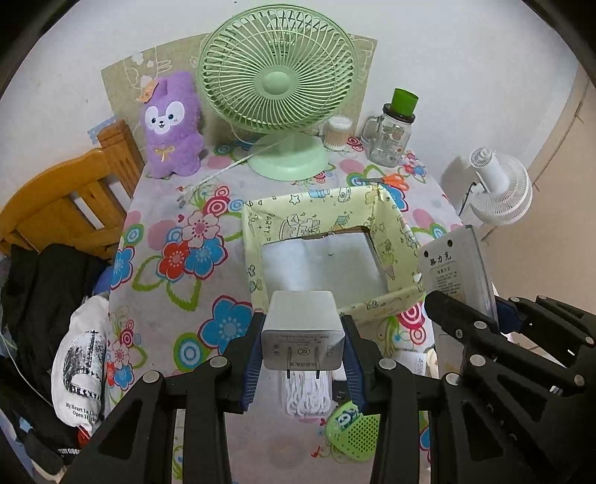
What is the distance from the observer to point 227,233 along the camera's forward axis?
357mm

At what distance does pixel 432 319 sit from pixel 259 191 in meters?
0.367

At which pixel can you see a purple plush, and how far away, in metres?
(171, 127), 0.331 metres

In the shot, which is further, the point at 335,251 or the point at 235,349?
the point at 335,251

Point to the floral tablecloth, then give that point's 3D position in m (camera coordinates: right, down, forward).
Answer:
(168, 268), at (-0.209, 0.014, 0.318)

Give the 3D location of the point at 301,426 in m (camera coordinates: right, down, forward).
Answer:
(0.001, 0.206, 0.227)

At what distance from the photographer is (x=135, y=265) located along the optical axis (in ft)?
1.029

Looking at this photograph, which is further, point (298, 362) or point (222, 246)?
point (222, 246)

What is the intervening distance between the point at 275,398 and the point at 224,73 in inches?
16.24

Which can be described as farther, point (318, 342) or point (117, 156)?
point (117, 156)

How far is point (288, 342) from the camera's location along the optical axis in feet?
0.336

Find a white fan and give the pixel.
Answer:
(499, 186)

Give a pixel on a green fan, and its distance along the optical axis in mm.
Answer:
(278, 93), 236 mm

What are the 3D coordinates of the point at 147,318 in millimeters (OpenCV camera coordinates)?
(-226, 86, 275)

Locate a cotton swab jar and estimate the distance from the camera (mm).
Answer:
(337, 132), 451 mm

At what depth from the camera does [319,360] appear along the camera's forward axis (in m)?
0.105

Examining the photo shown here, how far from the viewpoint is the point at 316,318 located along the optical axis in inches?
4.38

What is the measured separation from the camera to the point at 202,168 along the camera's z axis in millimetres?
438

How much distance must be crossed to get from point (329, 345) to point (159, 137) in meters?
0.461

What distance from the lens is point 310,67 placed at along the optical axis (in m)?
0.205

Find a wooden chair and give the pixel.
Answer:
[63,201]

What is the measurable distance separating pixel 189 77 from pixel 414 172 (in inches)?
21.66

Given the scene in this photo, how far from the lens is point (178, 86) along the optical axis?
0.298 m
